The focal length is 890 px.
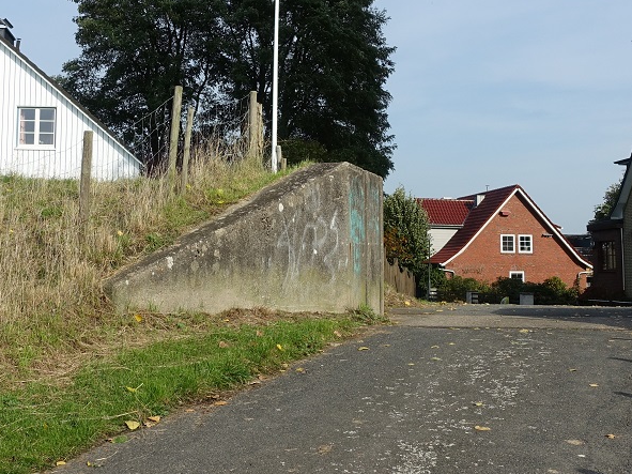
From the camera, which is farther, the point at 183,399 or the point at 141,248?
the point at 141,248

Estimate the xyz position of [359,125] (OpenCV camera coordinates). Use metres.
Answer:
(1.81, -4.63, 36.94)

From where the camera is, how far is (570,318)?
14.5m

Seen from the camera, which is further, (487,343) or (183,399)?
(487,343)

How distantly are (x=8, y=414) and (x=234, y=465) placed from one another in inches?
79.1

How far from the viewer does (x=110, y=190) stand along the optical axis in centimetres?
1318

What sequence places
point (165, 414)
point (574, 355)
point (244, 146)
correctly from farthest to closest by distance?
point (244, 146) > point (574, 355) > point (165, 414)

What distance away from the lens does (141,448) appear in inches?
255

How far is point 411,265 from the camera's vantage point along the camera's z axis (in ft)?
111

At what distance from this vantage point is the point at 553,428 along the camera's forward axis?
268 inches

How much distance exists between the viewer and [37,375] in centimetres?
801

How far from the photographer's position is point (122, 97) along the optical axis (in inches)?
1521

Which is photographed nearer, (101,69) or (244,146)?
(244,146)

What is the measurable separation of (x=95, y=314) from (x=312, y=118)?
89.6 ft

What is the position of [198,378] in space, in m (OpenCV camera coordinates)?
(-1.06, 1.26, 8.05)

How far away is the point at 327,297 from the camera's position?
12.4m

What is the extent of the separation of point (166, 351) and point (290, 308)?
3188 mm

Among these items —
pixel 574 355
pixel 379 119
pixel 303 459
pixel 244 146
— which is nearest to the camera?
pixel 303 459

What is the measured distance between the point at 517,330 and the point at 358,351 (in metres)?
2.94

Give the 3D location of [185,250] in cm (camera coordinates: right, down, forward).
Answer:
(-157, 16, 1071)

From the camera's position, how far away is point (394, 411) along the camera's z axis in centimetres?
740

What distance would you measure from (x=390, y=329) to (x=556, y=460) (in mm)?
6175

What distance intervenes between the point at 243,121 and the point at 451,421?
12.7 metres
